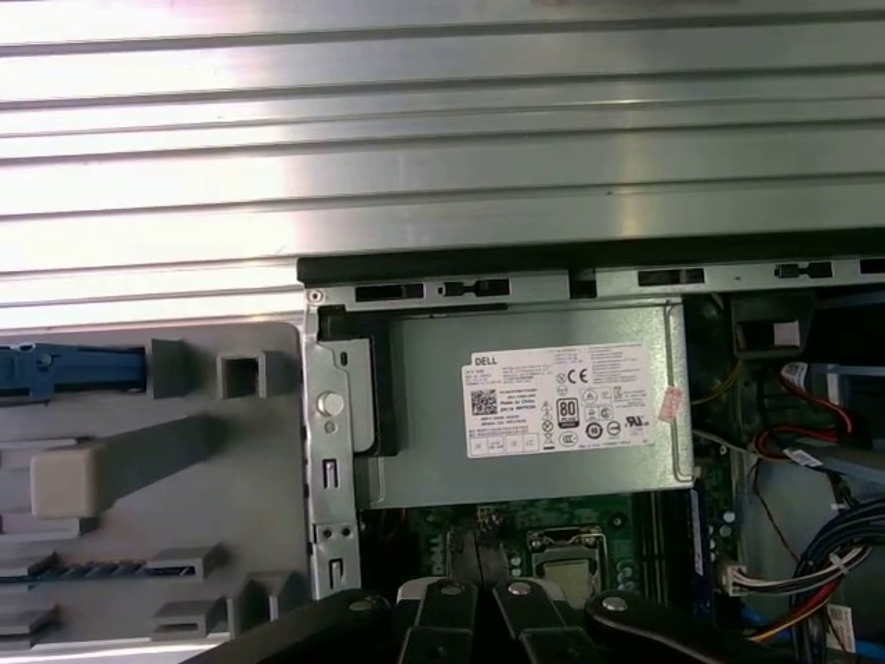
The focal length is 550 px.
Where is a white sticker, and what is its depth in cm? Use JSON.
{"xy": [570, 397], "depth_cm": 22.4}
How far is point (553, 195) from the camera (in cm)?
38.6
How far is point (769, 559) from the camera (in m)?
0.363
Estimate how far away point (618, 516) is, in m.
0.362
